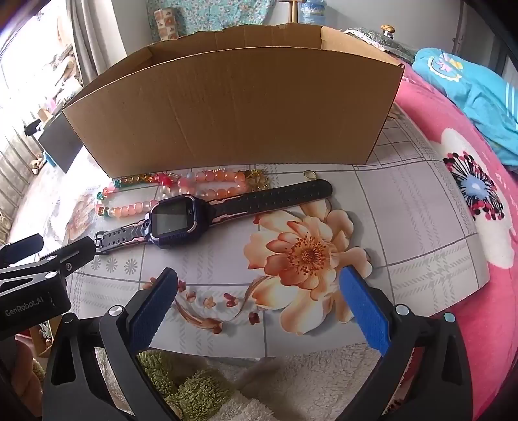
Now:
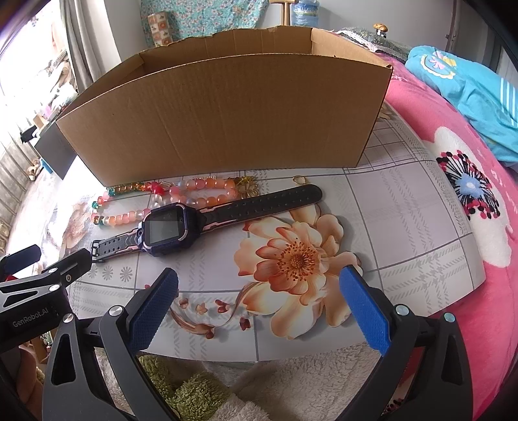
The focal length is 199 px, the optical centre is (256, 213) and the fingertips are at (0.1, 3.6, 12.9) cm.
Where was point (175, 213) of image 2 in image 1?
[184, 205]
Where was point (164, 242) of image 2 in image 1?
[172, 233]
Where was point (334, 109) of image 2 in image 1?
[347, 105]
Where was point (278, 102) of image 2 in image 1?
[292, 96]
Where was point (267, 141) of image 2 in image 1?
[279, 135]
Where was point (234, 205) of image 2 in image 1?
[244, 197]
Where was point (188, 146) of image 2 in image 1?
[200, 137]
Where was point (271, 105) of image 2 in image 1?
[285, 98]
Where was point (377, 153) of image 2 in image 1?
[385, 151]
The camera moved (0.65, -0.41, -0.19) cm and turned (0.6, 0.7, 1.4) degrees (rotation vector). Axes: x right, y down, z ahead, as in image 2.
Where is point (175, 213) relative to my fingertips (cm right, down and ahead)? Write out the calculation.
Match in image 1: (184, 205)
Lens distortion: small
Without the rotation = (184, 205) rotated by (-0.6, -0.7, -1.4) degrees = (181, 209)
Shift in x = 181 - 175 = 6 px, too small to triangulate
Depth by eye ≈ 15.7 cm
Right of the camera ≈ -6.8 cm
Down from the camera ≈ 0.0 cm
From the fingertips = (right, down, depth) - fingertips = (-6.8, 0.0, 15.7) - (0.1, 3.6, 12.9) = (-6.9, -3.6, 2.8) cm
If I closed now, would that point be between the fingertips? no
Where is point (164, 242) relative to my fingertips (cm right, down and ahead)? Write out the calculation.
Match in image 1: (172, 233)
Lens distortion: small
Without the rotation = (172, 233) rotated by (-0.6, -0.7, -1.4) degrees = (170, 237)
Shift in x = 170 - 164 = 6 px, too small to triangulate
Depth by eye ≈ 14.5 cm
Right of the camera ≈ -7.3 cm
Down from the camera ≈ 2.3 cm
From the fingertips = (right, down, depth) - fingertips = (-7.3, 2.3, 14.5) - (0.1, 3.6, 12.9) = (-7.4, -1.3, 1.6) cm
If I closed now, would that point be between the fingertips? no
